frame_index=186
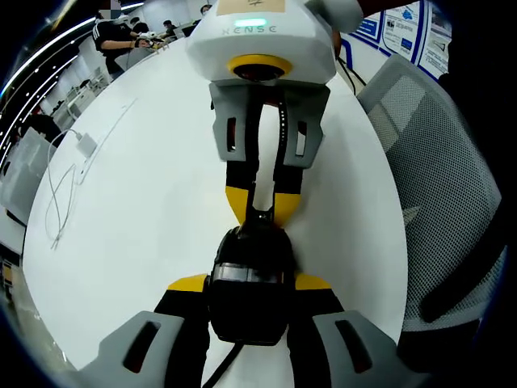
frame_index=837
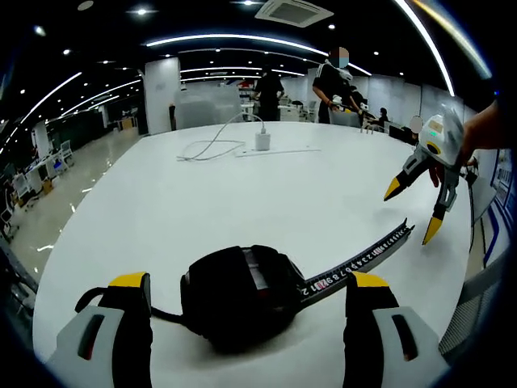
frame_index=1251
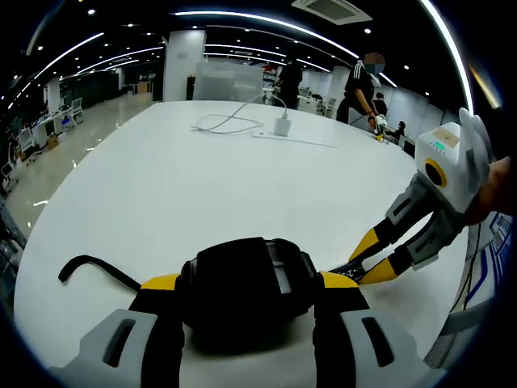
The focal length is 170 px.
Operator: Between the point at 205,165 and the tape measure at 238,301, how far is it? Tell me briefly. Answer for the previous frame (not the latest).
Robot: Roughly 39.1cm.
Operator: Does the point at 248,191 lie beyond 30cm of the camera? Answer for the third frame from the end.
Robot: no
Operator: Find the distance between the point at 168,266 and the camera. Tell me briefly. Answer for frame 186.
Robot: 15.6cm or so.
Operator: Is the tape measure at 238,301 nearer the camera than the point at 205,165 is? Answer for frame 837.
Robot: yes
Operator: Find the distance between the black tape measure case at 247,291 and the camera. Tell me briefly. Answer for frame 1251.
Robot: Around 6.6cm.
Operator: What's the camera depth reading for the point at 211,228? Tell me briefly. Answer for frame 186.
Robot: Maybe 17.5cm.
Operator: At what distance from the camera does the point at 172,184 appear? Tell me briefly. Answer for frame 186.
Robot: 20.3cm from the camera.
